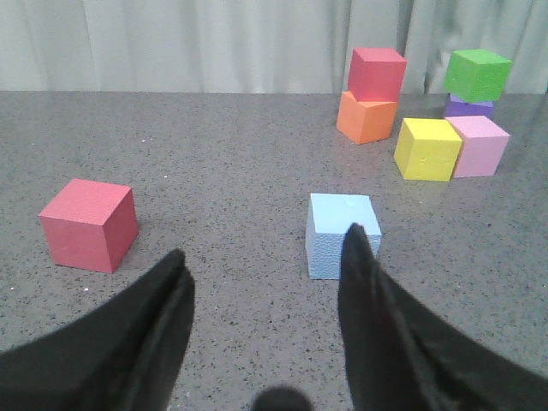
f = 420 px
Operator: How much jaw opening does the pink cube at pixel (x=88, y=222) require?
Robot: About 0.094 m.
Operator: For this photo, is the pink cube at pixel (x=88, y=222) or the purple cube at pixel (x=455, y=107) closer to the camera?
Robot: The pink cube.
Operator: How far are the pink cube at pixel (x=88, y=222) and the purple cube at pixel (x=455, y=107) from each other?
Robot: About 0.533 m.
